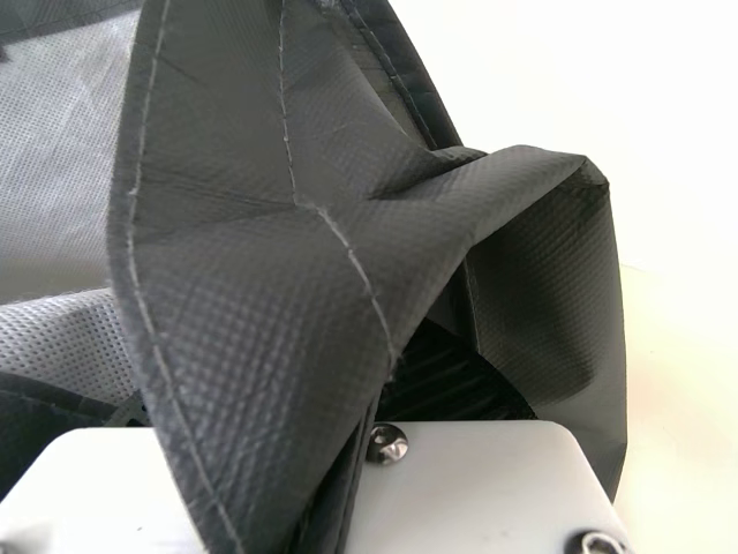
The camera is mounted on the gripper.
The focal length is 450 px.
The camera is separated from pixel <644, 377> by 14 inches.
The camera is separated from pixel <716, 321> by 14 inches.
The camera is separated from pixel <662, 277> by 15 inches.
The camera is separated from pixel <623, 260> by 16 inches.
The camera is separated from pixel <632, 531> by 12 inches.
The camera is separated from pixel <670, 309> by 15 inches.
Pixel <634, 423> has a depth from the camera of 13 inches.
